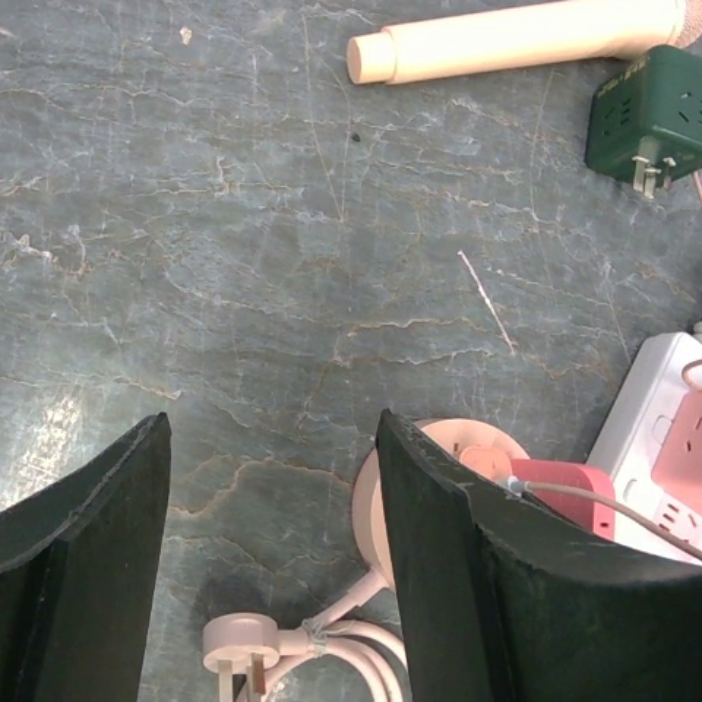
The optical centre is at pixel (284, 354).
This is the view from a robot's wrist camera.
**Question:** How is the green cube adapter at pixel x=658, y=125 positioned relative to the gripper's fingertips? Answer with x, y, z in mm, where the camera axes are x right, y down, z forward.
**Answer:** (212, -147, 202)

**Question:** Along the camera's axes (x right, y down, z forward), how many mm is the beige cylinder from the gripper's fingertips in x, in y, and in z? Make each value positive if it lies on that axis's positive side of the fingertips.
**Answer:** (172, -212, 225)

